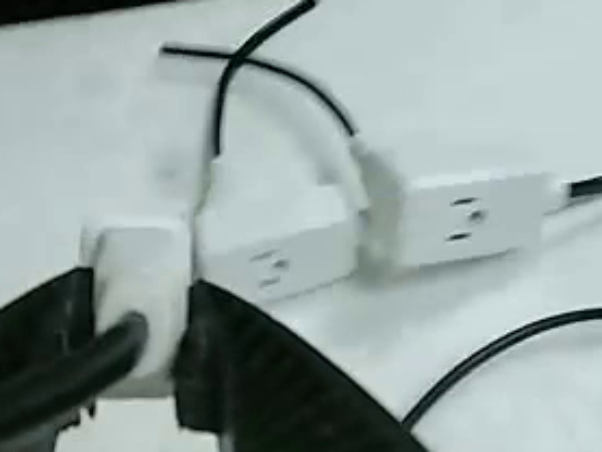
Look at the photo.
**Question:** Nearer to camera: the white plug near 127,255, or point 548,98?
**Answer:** white plug near 127,255

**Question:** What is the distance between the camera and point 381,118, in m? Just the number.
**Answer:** 0.379

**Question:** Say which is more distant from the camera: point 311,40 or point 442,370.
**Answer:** point 311,40

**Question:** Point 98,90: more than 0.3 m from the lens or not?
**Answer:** Yes.

